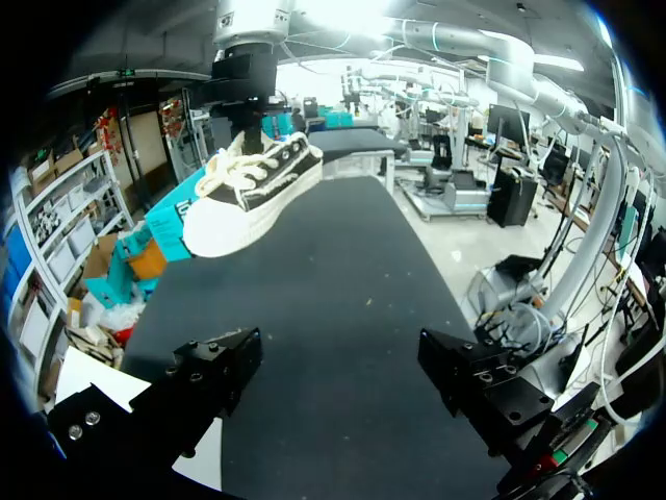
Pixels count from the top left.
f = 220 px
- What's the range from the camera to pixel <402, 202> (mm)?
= 2247
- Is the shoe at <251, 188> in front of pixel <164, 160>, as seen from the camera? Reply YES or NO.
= YES
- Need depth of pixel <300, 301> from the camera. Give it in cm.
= 38
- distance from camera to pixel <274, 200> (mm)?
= 240
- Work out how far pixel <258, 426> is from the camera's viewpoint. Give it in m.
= 0.21
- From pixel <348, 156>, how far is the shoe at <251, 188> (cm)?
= 127
